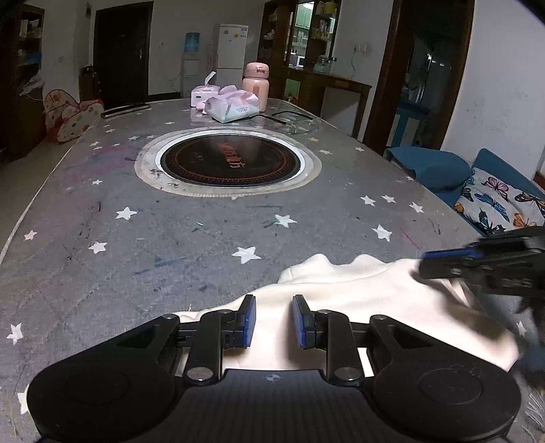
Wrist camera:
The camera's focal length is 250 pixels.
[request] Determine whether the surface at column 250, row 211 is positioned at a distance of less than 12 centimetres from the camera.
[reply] nope
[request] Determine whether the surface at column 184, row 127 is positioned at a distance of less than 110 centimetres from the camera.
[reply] yep
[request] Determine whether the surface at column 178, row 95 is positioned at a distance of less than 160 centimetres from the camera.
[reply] nope
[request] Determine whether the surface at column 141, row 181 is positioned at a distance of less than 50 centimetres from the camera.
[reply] yep
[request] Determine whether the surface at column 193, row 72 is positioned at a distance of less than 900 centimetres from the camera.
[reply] yep
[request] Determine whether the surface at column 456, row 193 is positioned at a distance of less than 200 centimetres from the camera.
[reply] yep
